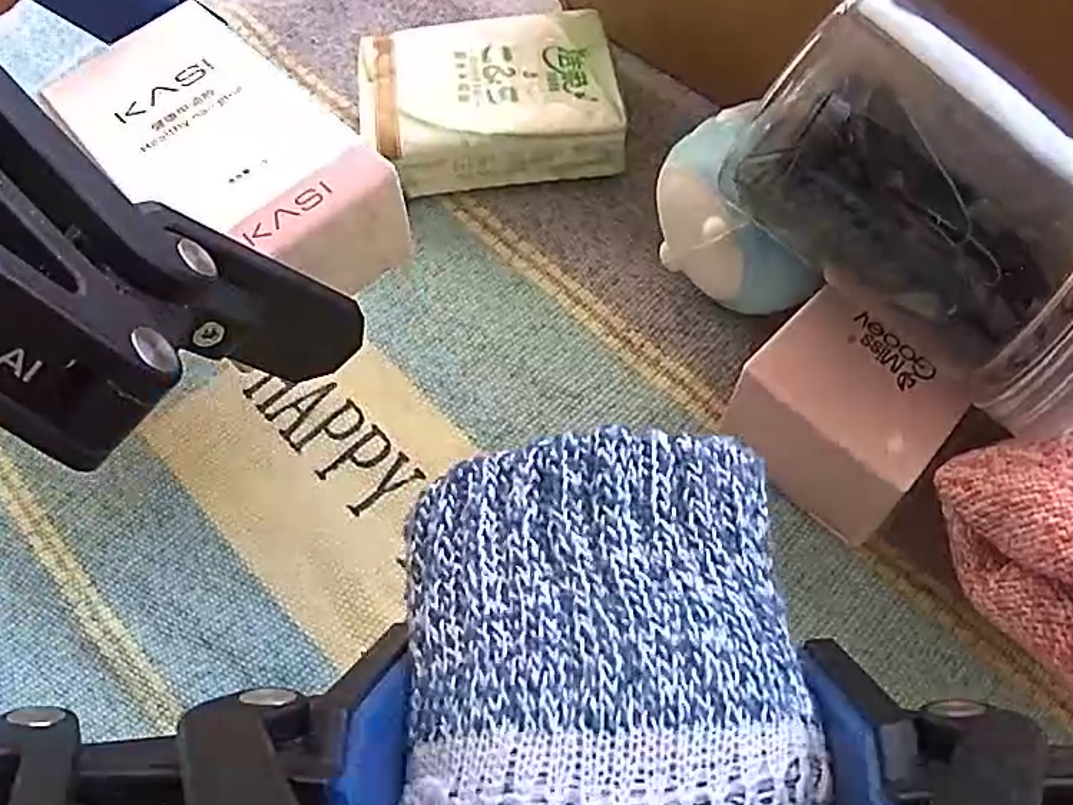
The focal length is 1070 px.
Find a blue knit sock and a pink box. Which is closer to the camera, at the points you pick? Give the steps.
Blue knit sock: at (618, 761), depth: about 10.5 cm
Pink box: at (848, 411), depth: about 19.7 cm
Depths: 10.5 < 19.7
Answer: blue knit sock
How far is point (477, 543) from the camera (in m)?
0.123
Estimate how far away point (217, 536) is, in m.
0.206
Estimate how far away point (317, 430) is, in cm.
22.1
